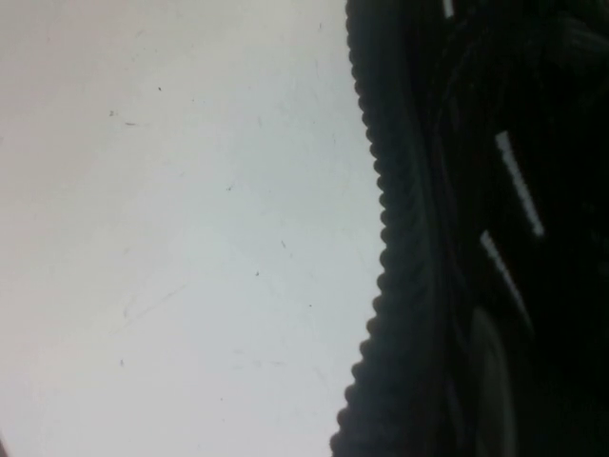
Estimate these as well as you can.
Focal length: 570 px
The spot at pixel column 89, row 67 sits 33.6cm from the camera.
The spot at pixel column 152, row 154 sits 34.0cm from the camera.
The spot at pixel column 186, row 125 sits 34.7cm from the camera.
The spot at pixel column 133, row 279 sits 33.0cm from the camera.
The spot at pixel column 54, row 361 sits 31.6cm from the camera.
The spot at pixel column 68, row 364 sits 31.7cm from the camera.
